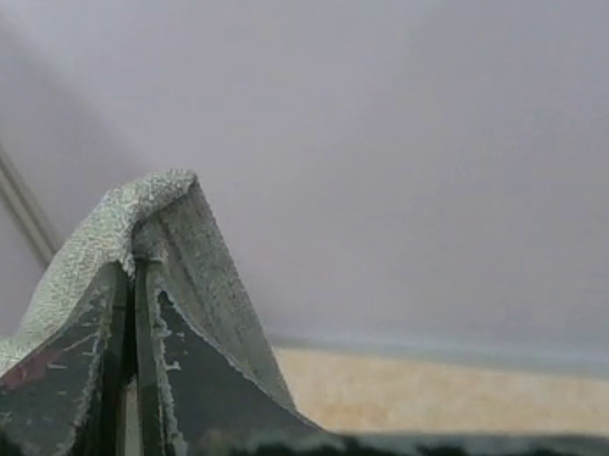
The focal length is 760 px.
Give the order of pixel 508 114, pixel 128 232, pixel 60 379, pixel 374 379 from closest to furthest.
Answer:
pixel 60 379
pixel 128 232
pixel 508 114
pixel 374 379

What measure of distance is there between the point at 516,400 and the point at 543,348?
7.0 cm

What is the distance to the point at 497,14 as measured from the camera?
2.096ft

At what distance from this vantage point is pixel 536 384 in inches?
32.18

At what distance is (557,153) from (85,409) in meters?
0.672

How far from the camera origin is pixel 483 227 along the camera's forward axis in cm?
78.0

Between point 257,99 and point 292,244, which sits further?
point 292,244

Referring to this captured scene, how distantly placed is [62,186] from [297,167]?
1.204 feet

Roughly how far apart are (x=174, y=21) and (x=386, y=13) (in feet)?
0.723

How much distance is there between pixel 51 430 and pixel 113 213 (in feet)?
0.249

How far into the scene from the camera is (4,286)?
1.034m

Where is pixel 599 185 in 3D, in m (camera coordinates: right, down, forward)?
(0.246, -0.039, 0.705)

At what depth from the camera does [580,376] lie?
0.811 m

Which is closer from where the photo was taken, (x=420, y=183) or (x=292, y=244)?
(x=420, y=183)

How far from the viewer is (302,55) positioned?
728 mm

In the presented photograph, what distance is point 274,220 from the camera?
34.70 inches

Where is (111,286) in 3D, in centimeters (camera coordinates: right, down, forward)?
(-3.2, 1.0, 12.3)

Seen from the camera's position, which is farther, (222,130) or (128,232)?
(222,130)

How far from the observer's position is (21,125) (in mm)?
951

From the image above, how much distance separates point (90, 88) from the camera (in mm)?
863

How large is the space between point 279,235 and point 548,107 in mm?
336

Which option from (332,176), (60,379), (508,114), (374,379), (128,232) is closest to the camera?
(60,379)

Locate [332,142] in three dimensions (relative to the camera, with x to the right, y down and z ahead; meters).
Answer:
(0.025, -0.087, 0.783)
